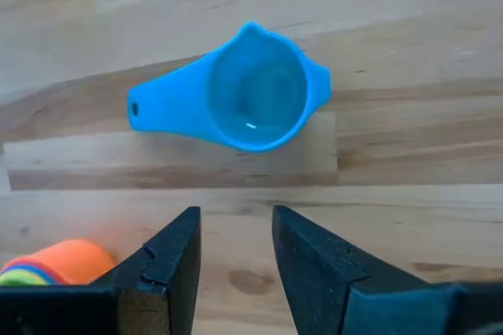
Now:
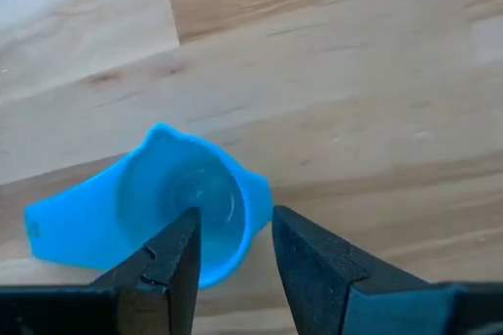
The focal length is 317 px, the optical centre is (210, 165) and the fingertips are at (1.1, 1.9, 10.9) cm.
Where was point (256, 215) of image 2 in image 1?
[315, 100]
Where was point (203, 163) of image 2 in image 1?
[279, 61]
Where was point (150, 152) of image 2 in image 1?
[239, 47]
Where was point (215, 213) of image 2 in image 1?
[280, 105]
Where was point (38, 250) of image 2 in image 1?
[138, 123]
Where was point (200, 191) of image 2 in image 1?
[272, 85]
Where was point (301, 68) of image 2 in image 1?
out of view
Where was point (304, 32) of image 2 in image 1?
out of view
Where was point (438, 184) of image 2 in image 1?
[472, 97]
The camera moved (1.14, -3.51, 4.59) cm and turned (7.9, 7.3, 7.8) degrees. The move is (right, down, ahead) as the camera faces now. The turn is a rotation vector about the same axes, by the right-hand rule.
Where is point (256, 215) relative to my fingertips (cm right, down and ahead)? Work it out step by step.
Same point in image 1: (315, 100)
Lens distortion: small
Without the rotation = (315, 100) rotated by (-7.9, -7.3, -7.8) degrees = (264, 136)
Parallax in y = 136 − 215 = -79 px
Pixels from centre = 136 − 165 = -29 px
Depth = (focal length × move down − pixels from centre × move ahead) ÷ parallax = (317 × (-3.51) − (-29) × 4.59) ÷ (-79) = (-1112.67 − (-133.11)) ÷ (-79) = -979.56 ÷ (-79) = 12.4 cm
Right of the camera = (x − centre x) × depth ÷ focal length = (256 − 210) × 12.4 ÷ 317 = 1.8 cm
Down from the camera = (y − centre y) × depth ÷ focal length = (215 − 165) × 12.4 ÷ 317 = 2.0 cm
Offset = (right, down, depth) − fingertips = (1.8, 2.0, 12.4) − (1.1, 1.9, 10.9) = (0.7, 0.1, 1.5) cm
Would closing now pinch that exact spot? maybe
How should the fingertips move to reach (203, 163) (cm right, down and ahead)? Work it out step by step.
Same point in image 1: (279, 61)
Lens distortion: small
Without the rotation = (279, 61) rotated by (-7.9, -7.3, -7.8) degrees = (225, 104)
Parallax in y = 104 − 163 = -59 px
Pixels from centre = 104 − 165 = -61 px
Depth = (focal length × move down − pixels from centre × move ahead) ÷ parallax = (317 × (-3.51) − (-61) × 4.59) ÷ (-59) = (-1112.67 − (-279.99)) ÷ (-59) = -832.68 ÷ (-59) = 14.1 cm
Right of the camera = (x − centre x) × depth ÷ focal length = (203 − 210) × 14.1 ÷ 317 = -0.3 cm
Down from the camera = (y − centre y) × depth ÷ focal length = (163 − 165) × 14.1 ÷ 317 = -0.1 cm
Offset = (right, down, depth) − fingertips = (-0.3, -0.1, 14.1) − (1.1, 1.9, 10.9) = (-1.4, -2.0, 3.2) cm
Would closing now pinch that exact spot? no
